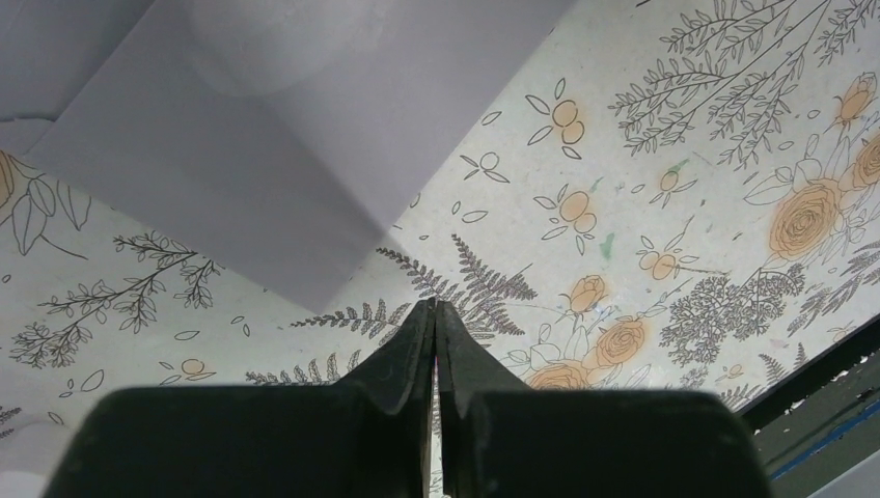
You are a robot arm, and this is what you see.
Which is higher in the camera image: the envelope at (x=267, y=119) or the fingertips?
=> the envelope at (x=267, y=119)
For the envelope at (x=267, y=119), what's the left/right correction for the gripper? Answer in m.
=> left 0.050m
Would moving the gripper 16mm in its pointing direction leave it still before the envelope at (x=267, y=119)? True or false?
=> true
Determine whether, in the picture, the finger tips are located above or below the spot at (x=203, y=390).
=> above
